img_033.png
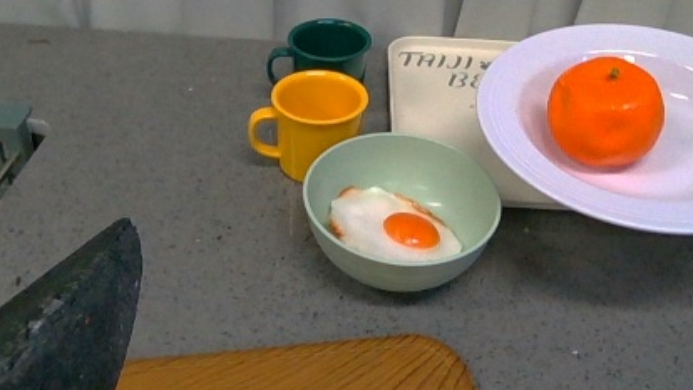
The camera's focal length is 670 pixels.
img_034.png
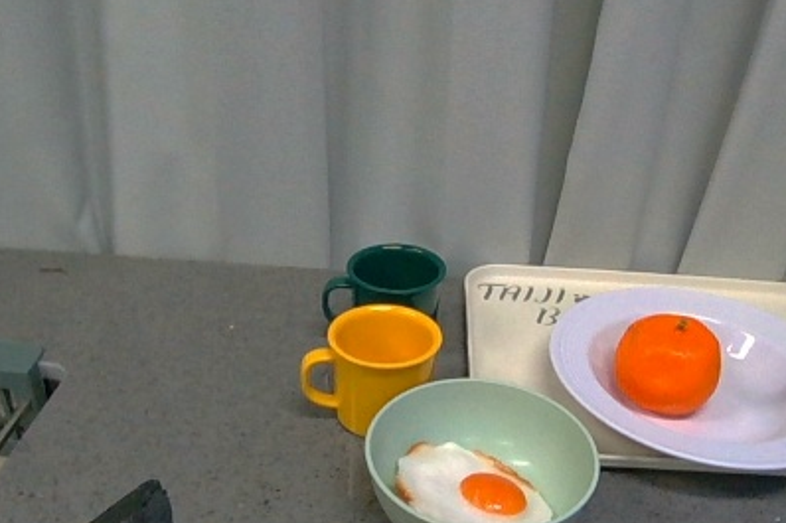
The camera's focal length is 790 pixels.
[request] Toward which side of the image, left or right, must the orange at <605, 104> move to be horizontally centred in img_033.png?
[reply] left
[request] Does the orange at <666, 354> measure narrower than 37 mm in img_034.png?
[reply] No
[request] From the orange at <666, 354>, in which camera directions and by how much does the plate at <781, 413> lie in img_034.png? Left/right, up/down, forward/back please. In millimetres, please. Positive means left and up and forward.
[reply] (-96, -43, 35)
